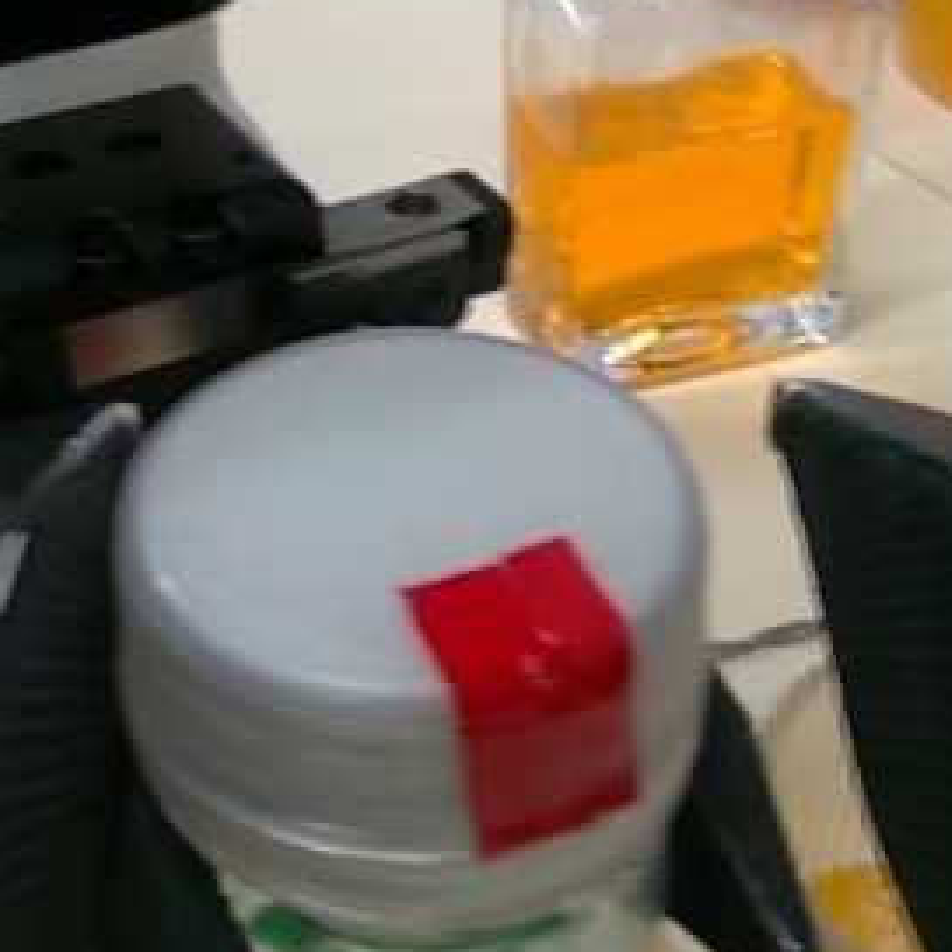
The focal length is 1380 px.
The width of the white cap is 36mm.
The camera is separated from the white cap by 93mm.
